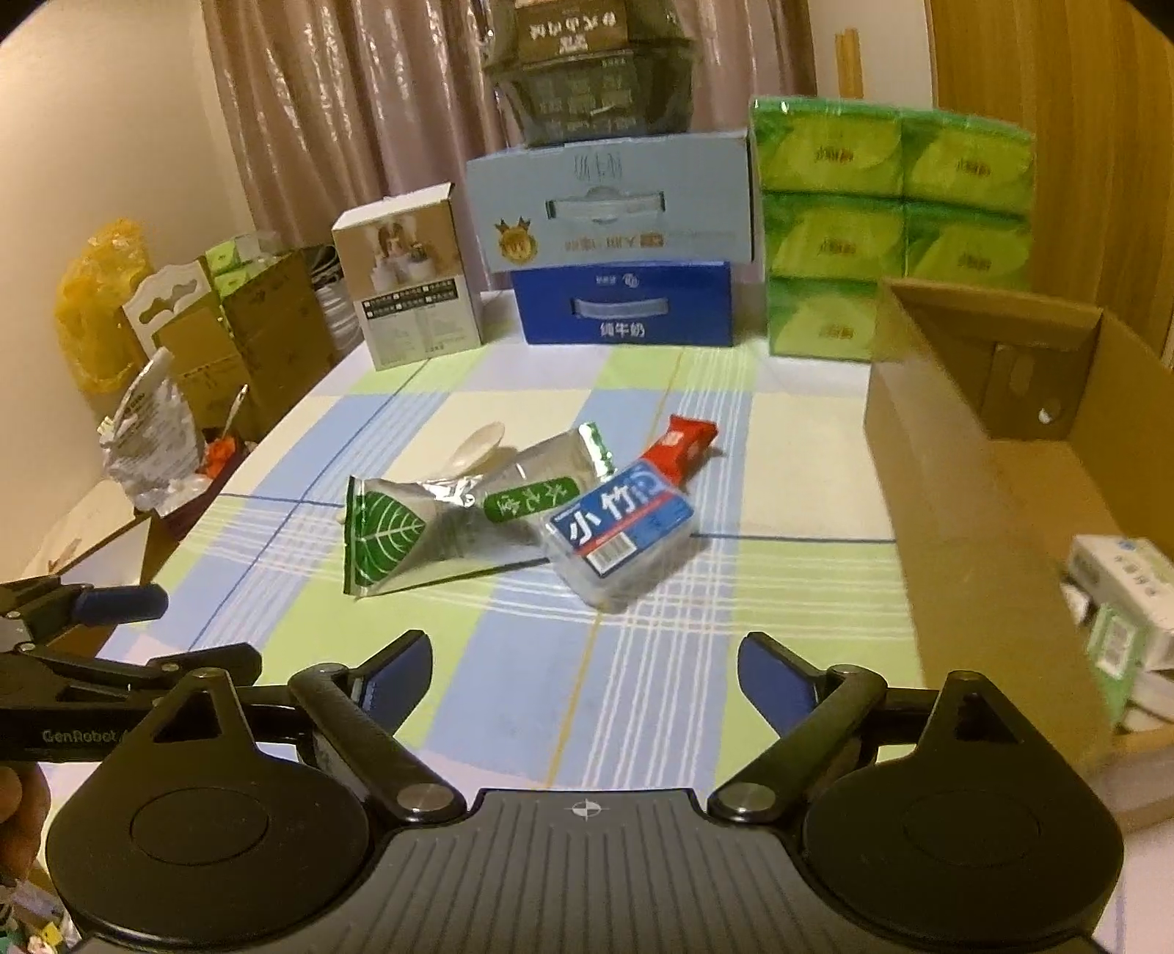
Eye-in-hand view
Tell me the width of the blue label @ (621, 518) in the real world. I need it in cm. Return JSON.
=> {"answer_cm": 4.8}
